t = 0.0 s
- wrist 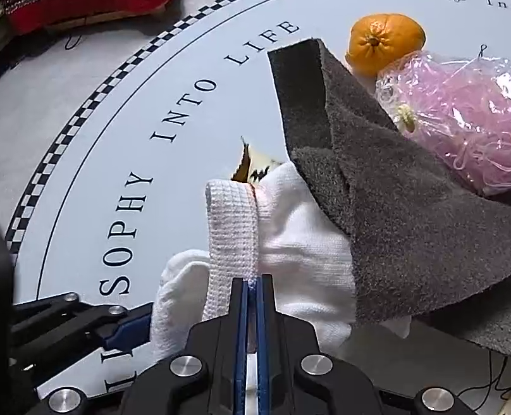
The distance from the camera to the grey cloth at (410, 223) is 15.9 cm.
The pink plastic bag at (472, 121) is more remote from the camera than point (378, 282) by 3.6 cm.
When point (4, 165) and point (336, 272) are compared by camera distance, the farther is point (4, 165).
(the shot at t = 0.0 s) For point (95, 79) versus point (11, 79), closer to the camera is point (95, 79).
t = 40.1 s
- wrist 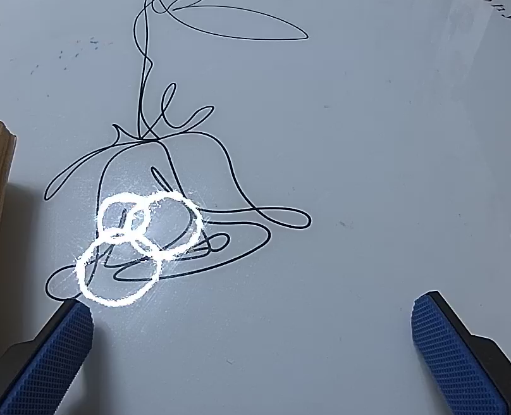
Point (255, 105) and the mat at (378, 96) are 6.1 cm apart.
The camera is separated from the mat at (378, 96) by 17.7 cm.
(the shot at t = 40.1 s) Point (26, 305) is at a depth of 11.9 cm.
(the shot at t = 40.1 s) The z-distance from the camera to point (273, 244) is 13.3 cm.
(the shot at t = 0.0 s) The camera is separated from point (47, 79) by 136.8 cm.
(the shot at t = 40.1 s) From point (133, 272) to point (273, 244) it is 4.9 cm.
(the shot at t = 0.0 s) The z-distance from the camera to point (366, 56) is 27.5 cm.
